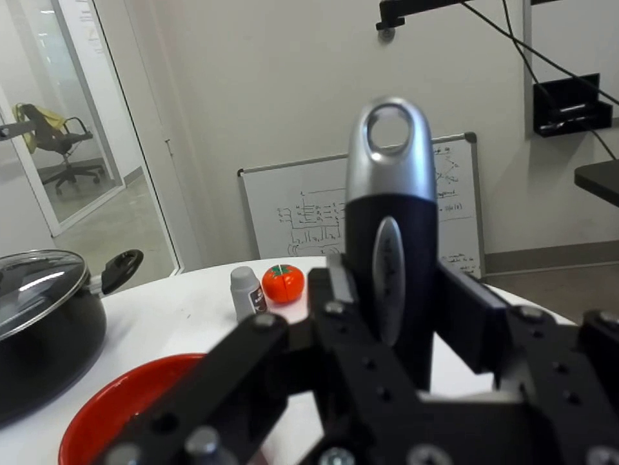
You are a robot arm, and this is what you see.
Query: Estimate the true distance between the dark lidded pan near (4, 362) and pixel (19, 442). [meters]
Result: 0.089
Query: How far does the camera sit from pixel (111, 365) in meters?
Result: 0.589
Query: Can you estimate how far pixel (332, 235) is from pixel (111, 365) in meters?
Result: 1.610
